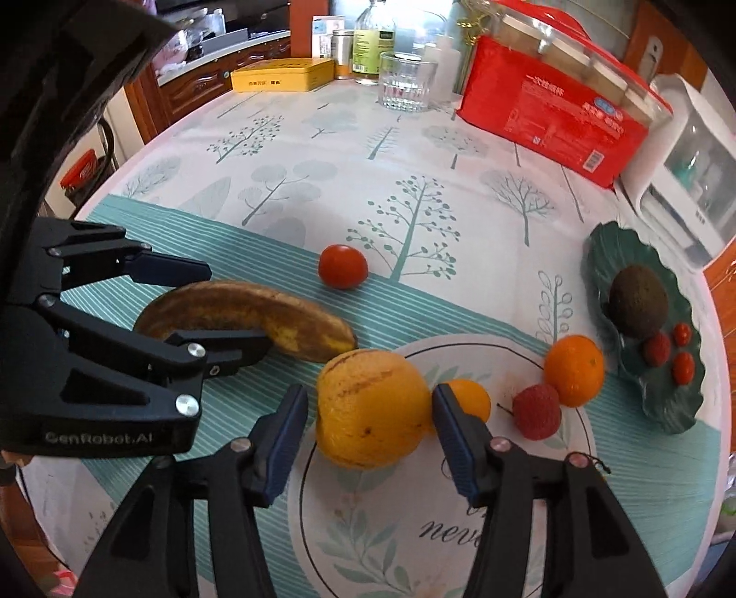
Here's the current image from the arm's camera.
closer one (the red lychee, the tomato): the red lychee
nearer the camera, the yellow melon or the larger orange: the yellow melon
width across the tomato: 0.030 m
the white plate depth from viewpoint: 0.113 m
